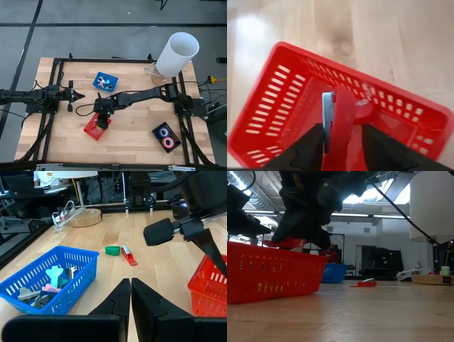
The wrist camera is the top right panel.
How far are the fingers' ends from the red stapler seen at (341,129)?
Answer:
2.3 centimetres.
